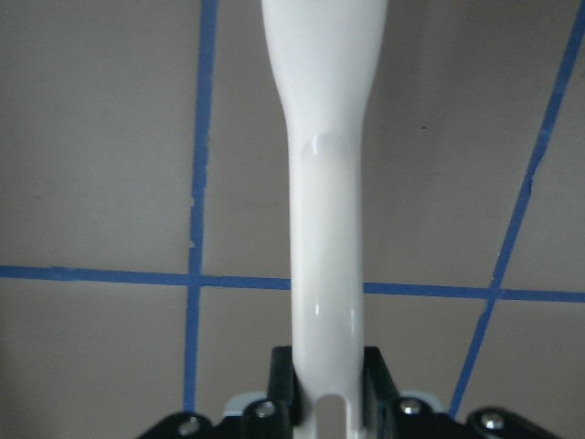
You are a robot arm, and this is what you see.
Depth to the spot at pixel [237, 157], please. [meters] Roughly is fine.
That's 0.29 m.
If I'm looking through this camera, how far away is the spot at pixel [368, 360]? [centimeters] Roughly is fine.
Close to 14 cm.
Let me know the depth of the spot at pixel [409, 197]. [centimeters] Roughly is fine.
32 cm from the camera.
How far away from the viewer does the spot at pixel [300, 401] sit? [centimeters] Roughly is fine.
14 cm or so.
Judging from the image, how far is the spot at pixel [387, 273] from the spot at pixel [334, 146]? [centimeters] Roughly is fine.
About 22 cm, straight-line.
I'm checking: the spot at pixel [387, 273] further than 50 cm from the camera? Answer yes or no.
no
